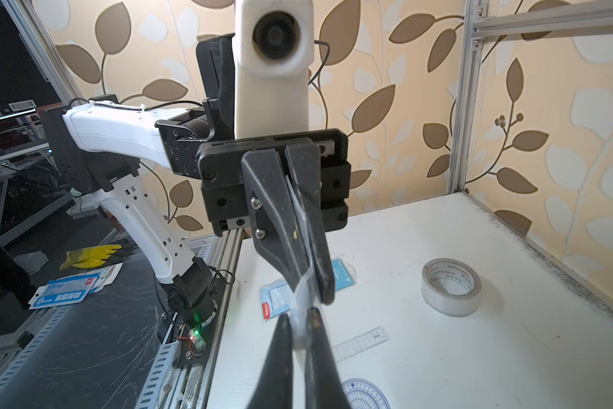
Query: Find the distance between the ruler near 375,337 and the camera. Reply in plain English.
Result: The depth of the ruler near 375,337 is 440 millimetres.
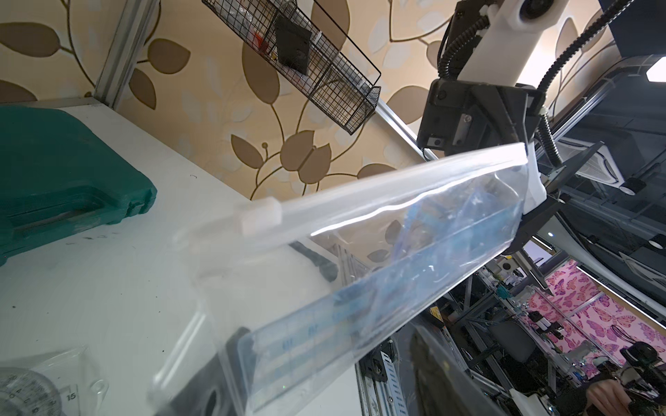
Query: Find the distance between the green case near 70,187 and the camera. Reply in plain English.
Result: The depth of the green case is 289 millimetres.
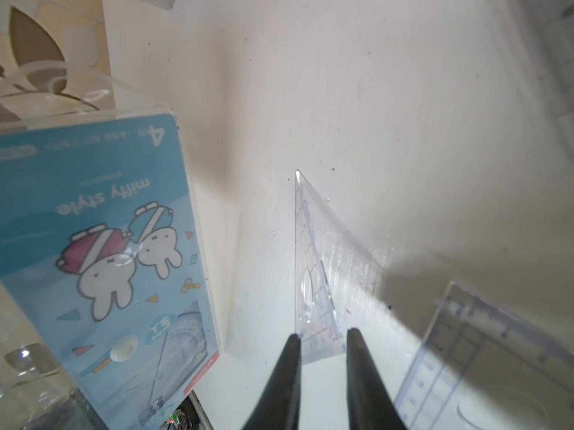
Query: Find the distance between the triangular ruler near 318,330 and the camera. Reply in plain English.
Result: The depth of the triangular ruler near 318,330 is 131 millimetres.
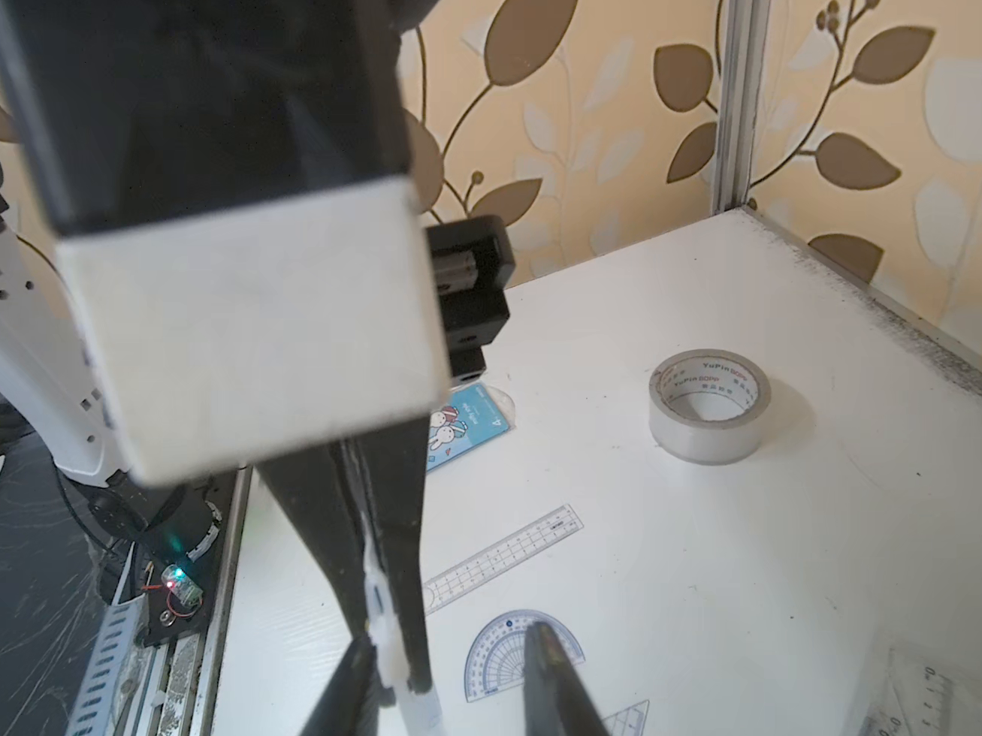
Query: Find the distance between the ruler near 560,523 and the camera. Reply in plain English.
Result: The depth of the ruler near 560,523 is 442 millimetres.
